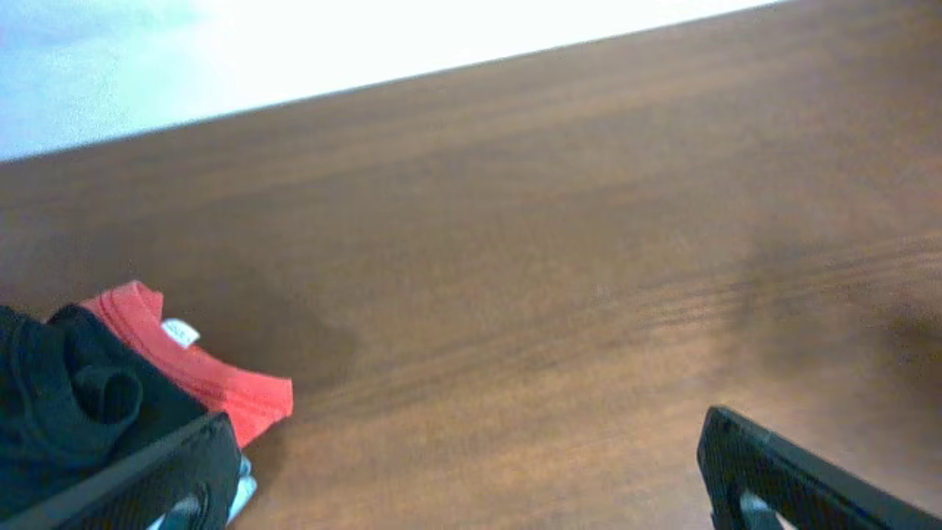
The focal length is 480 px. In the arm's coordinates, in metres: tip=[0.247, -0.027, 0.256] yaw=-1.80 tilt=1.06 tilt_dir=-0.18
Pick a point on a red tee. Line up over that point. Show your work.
Red tee: at (206, 374)
Going straight down, the gripper lands: below the image
Error right in the image: about -0.189 m
Error up in the image: about 0.090 m
Image right, in the arm's axes = (cos(yaw), sin(yaw)) = (cos(-1.80), sin(-1.80)) = (-0.227, -0.974)
Image up, in the arm's axes = (-sin(yaw), cos(yaw)) = (0.974, -0.227)
Move = error right * image right + error up * image up = -0.189 * (-0.227, -0.974) + 0.090 * (0.974, -0.227) = (0.131, 0.164) m
Goal = tip + move = (0.247, -0.027) + (0.131, 0.164) = (0.378, 0.137) m
Distance to move = sqrt(0.131^2 + 0.164^2) = 0.210 m
Lined up to begin with (within 0.02 m)? 0.210 >= 0.02, so no
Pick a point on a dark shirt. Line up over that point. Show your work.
Dark shirt: at (61, 405)
Going straight down, the gripper lands: below the image
Error right in the image: about -0.229 m
Error up in the image: about 0.053 m
Image right, in the arm's axes = (cos(yaw), sin(yaw)) = (cos(-1.80), sin(-1.80)) = (-0.227, -0.974)
Image up, in the arm's axes = (-sin(yaw), cos(yaw)) = (0.974, -0.227)
Move = error right * image right + error up * image up = -0.229 * (-0.227, -0.974) + 0.053 * (0.974, -0.227) = (0.104, 0.211) m
Goal = tip + move = (0.247, -0.027) + (0.104, 0.211) = (0.351, 0.184) m
Distance to move = sqrt(0.104^2 + 0.211^2) = 0.235 m
Lined up to begin with (within 0.02 m)? 0.235 >= 0.02, so no
